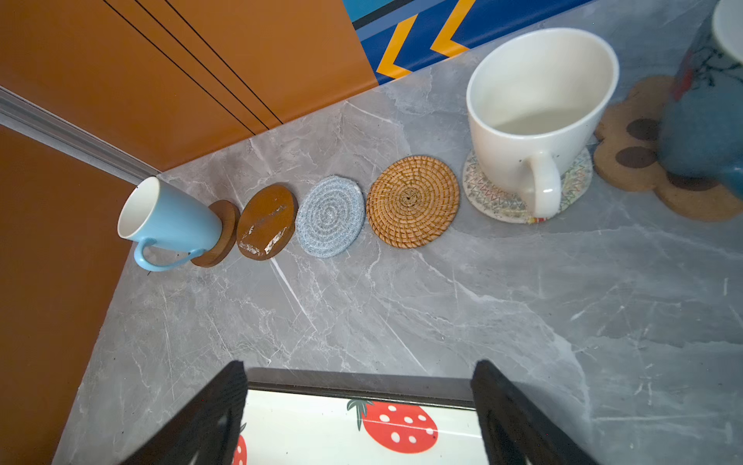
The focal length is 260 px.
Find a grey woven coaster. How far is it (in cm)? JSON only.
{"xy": [331, 215], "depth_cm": 33.8}
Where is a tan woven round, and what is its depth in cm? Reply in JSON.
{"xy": [414, 196], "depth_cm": 29.6}
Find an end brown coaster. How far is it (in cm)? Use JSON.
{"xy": [628, 167], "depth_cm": 21.6}
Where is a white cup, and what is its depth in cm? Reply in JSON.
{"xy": [543, 84], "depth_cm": 19.9}
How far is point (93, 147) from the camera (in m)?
0.56
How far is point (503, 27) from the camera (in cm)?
34.4
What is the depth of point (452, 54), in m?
0.38
